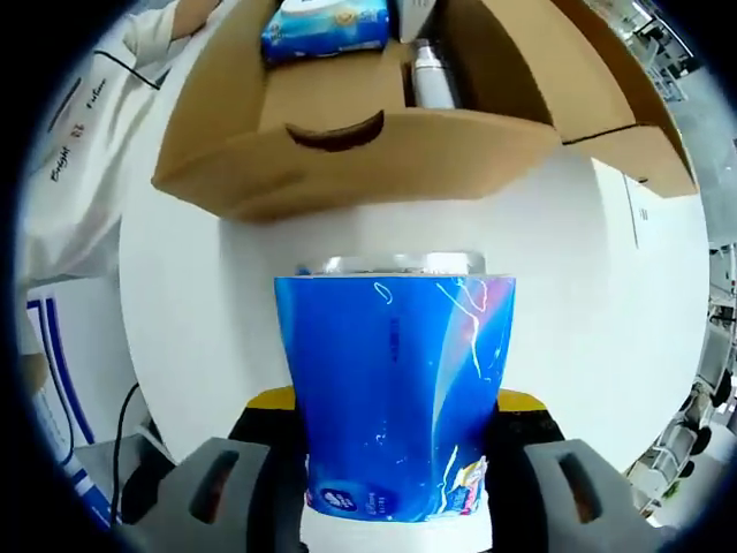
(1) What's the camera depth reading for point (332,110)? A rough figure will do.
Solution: Point (332,110) is at a depth of 139 millimetres.
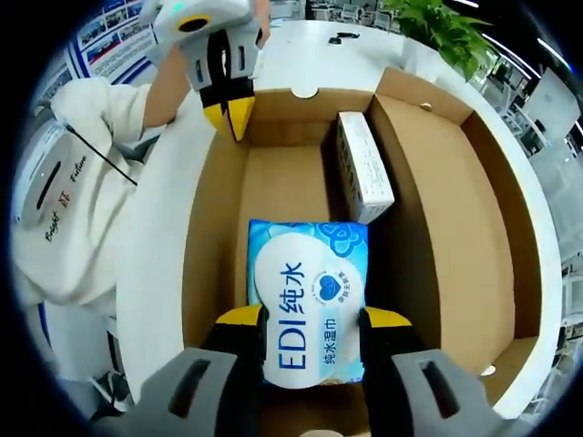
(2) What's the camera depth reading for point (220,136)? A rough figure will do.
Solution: Point (220,136) is at a depth of 146 millimetres.
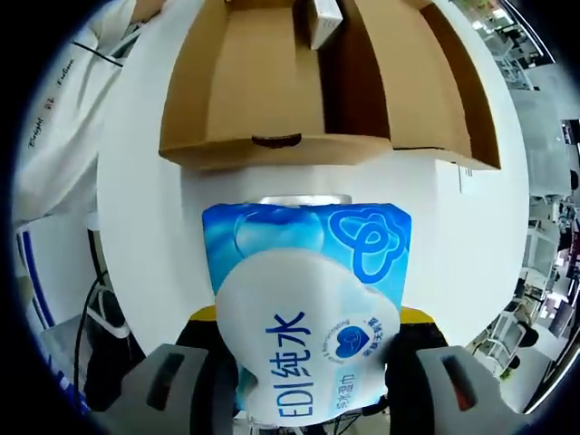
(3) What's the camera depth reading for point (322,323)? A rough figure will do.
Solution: Point (322,323) is at a depth of 62 millimetres.
